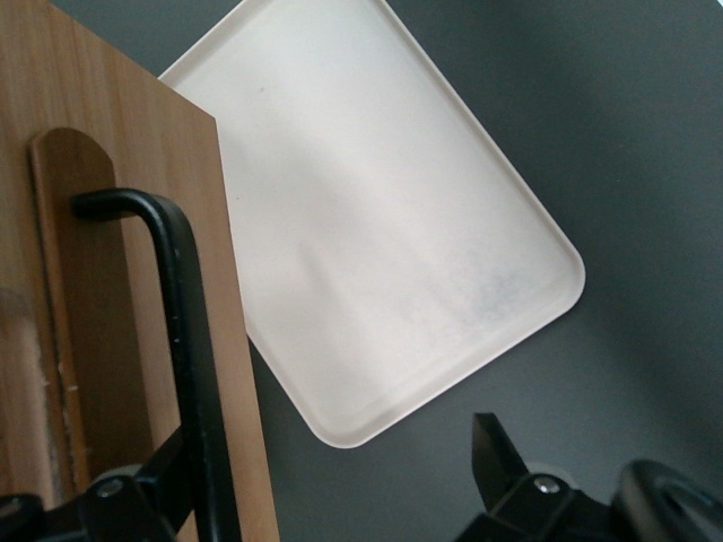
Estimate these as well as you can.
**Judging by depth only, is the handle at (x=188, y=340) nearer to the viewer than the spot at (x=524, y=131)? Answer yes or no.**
yes

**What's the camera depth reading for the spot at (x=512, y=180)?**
35.5 cm

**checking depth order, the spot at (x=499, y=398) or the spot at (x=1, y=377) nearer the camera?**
the spot at (x=1, y=377)

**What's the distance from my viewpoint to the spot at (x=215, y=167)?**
23.7 cm

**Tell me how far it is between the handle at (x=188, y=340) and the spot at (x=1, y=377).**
4.9 cm

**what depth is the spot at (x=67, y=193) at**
13.7 cm

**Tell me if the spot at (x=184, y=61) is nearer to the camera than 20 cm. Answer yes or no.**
no

